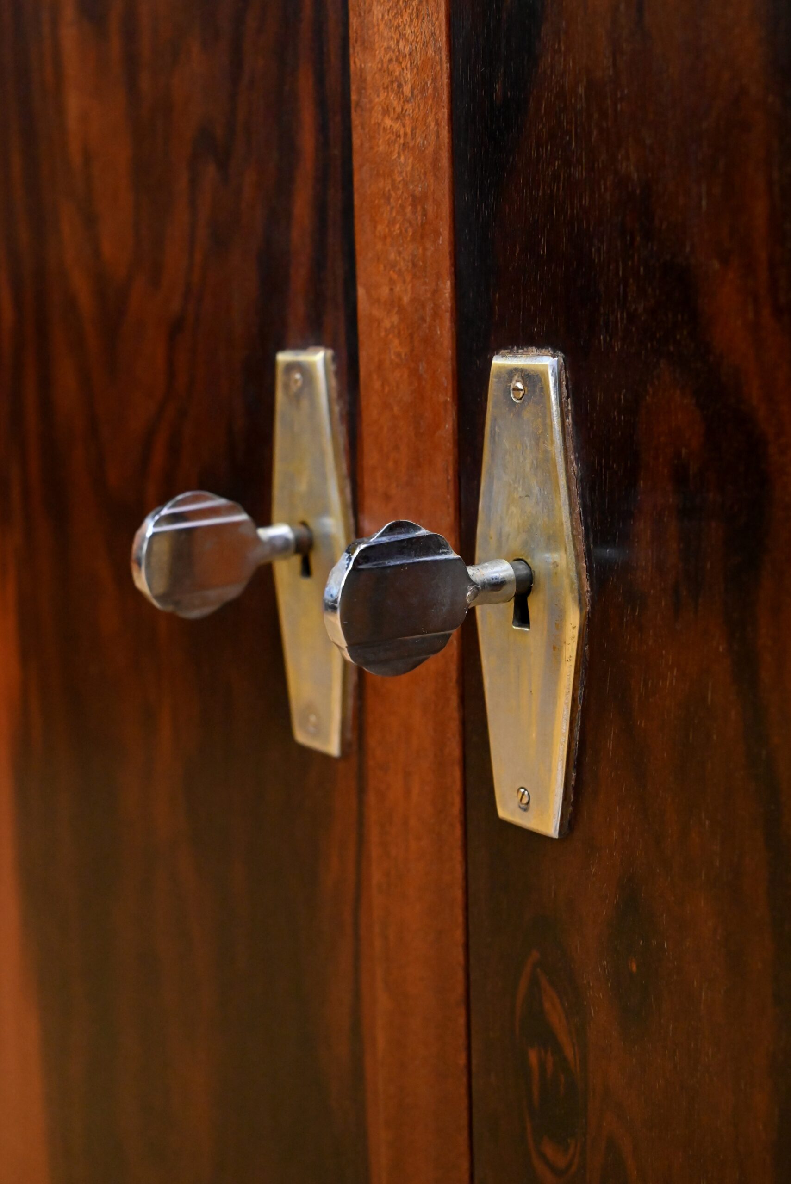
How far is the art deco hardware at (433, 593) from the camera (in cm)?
41.9
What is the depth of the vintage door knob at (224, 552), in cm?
50.4
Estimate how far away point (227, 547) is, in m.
0.482
